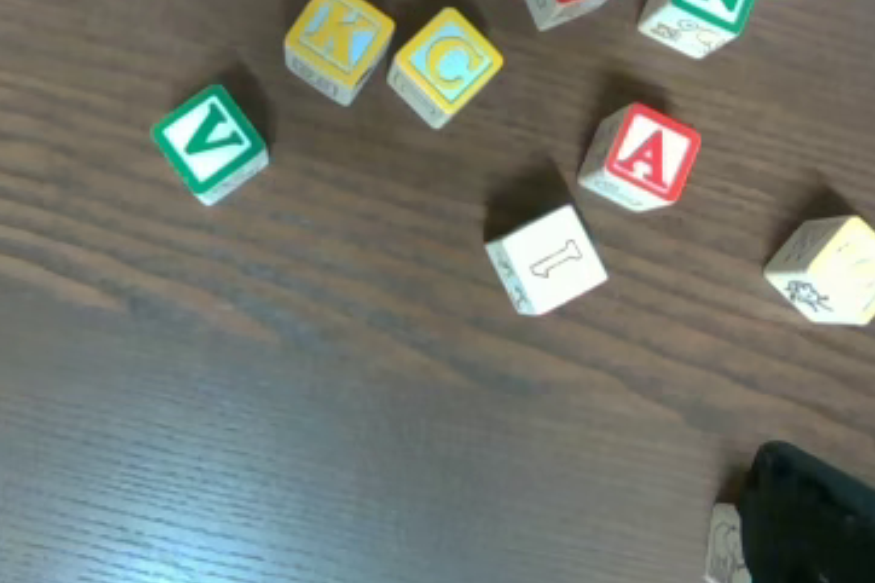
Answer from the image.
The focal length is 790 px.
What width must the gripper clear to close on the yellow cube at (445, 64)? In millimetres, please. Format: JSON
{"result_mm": 37}
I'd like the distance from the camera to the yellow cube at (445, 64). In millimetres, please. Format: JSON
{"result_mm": 283}
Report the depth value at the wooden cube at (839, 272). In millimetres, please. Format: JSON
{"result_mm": 285}
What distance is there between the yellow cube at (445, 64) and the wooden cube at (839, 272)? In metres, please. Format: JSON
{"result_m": 0.163}
